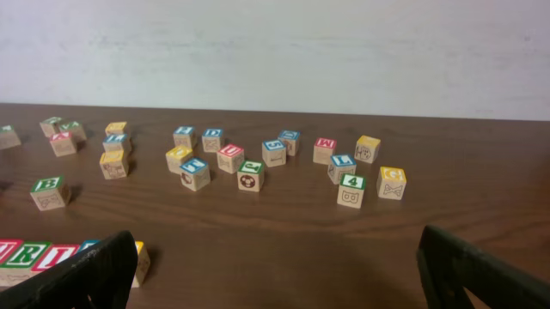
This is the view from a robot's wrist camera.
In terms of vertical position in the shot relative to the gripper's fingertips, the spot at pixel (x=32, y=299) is further down.
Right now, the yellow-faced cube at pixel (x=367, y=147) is 37.8 centimeters from the gripper tips.
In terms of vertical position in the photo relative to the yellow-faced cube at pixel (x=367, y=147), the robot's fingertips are further down.
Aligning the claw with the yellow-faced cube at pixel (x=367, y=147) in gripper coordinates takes 14.8 centimeters right and 10.2 centimeters down.
